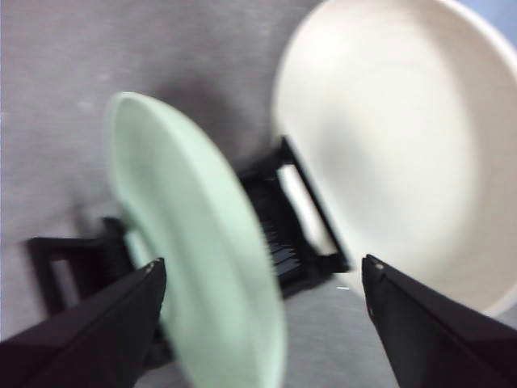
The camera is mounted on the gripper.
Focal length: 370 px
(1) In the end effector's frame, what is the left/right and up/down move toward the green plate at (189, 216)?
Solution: Left: 4.6 centimetres / down: 2.0 centimetres.
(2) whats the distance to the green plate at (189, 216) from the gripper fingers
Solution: About 10.6 centimetres.
